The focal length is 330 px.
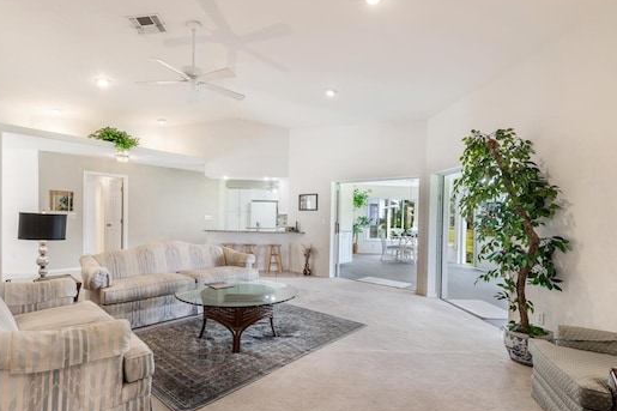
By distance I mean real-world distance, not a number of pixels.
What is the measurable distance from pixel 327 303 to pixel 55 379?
3.64 meters

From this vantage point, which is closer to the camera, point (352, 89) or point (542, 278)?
point (542, 278)

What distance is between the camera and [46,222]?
11.3 feet

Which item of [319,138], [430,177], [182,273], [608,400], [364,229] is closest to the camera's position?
[608,400]

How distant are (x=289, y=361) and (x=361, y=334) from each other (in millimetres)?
1059

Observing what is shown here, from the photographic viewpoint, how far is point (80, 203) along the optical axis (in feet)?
21.9

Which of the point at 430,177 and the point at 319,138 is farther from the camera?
the point at 319,138

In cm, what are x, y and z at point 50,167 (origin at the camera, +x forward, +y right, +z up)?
(627, -515, 75)

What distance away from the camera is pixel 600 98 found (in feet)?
9.12

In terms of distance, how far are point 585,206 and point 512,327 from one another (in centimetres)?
124

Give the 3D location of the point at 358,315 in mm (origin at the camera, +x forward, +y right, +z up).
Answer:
(4305, 656, -1473)

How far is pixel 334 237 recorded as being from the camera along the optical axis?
691cm

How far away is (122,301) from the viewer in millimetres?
3540

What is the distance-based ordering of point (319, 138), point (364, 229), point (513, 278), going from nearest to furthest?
point (513, 278)
point (319, 138)
point (364, 229)

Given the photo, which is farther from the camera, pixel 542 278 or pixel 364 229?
pixel 364 229

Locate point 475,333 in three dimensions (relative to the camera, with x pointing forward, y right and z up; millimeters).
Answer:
(3789, 1900, -1482)

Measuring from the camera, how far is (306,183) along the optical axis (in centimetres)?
716

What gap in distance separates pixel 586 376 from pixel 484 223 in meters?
1.63

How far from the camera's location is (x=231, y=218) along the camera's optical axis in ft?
29.0

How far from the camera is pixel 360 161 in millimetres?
6473

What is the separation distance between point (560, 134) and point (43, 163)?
8.09 m

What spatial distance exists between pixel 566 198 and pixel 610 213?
0.43m

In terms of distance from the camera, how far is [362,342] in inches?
134
